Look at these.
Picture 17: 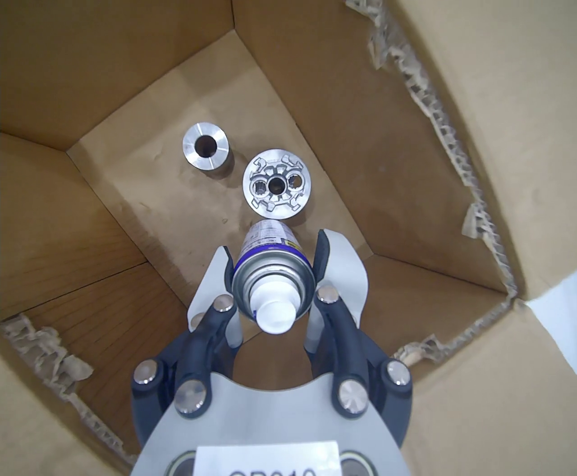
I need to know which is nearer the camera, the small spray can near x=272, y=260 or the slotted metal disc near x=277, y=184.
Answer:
the small spray can
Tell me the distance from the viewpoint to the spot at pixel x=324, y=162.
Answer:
~9.0 inches
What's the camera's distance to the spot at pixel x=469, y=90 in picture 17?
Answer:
~3.4 inches
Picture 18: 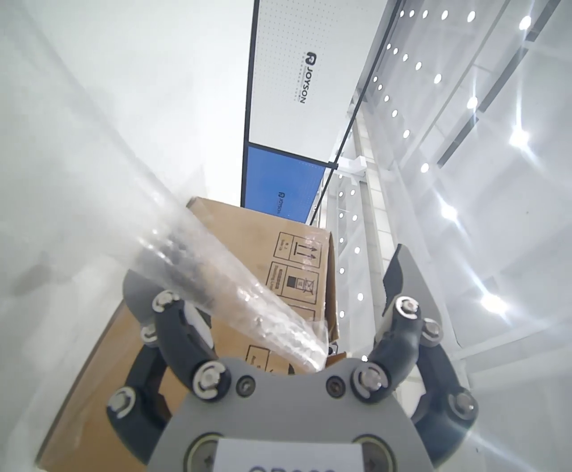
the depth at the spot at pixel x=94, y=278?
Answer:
~5.1 inches
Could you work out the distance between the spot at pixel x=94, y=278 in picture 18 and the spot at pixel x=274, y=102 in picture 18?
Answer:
~93.4 inches
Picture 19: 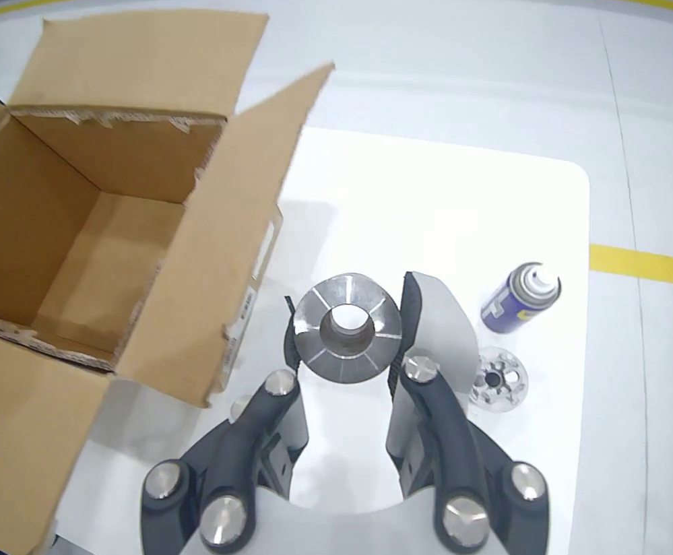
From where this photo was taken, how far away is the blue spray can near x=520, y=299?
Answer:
~10.6 inches
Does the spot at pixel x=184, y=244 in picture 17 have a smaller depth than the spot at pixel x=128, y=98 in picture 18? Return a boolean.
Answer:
false
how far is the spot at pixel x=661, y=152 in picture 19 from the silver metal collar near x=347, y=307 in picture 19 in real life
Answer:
~65.4 inches
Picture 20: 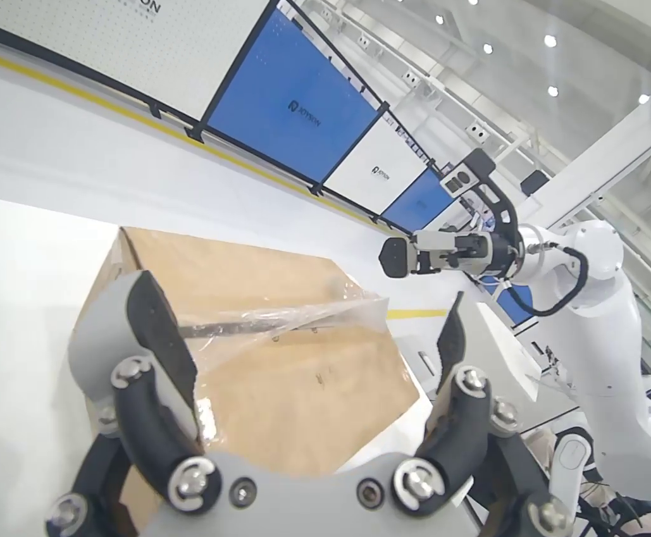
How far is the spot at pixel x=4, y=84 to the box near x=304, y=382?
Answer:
~84.4 inches
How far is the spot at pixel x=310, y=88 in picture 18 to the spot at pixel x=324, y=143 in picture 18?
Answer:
~21.5 inches
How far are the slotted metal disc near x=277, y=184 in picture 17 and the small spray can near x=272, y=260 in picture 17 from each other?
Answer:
~4.2 inches
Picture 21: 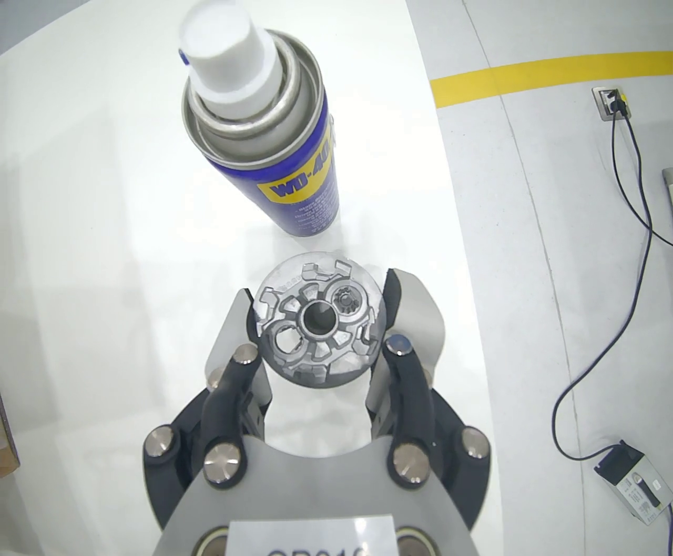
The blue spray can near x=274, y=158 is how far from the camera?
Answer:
~2.9 inches
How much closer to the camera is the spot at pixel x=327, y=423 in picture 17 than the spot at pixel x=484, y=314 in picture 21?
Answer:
26.1 inches
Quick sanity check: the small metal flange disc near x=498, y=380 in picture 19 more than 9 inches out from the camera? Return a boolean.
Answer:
true
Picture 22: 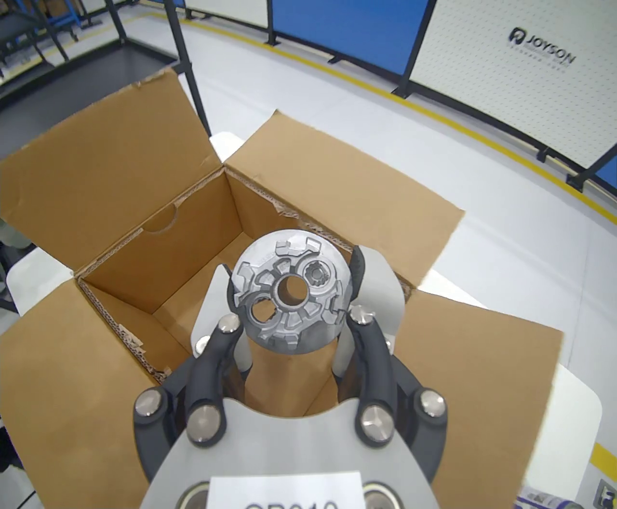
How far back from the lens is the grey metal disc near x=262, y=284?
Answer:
~4.5 inches
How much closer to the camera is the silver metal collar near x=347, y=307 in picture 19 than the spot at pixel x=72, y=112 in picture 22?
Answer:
14.3 inches
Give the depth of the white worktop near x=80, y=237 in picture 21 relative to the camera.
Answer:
~7.3 inches
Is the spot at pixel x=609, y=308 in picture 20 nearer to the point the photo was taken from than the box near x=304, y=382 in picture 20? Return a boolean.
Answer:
false
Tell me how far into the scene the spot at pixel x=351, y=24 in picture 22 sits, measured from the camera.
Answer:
~71.9 inches
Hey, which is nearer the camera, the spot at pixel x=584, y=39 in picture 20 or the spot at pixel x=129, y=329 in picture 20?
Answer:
the spot at pixel x=129, y=329 in picture 20
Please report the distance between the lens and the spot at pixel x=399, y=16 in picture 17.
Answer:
~3.2 inches
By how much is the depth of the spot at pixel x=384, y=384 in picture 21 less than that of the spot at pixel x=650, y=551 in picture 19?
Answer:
22.5 inches
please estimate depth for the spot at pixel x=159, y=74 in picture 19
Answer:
~12.8 inches
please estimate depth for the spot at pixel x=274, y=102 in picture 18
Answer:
~81.8 inches
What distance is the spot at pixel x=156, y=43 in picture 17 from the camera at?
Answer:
~7.0 inches
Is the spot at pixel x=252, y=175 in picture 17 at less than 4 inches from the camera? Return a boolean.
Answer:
false
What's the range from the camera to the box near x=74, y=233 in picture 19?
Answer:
~18.9 inches
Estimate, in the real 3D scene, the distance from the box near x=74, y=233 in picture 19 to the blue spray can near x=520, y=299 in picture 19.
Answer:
~22.8 inches
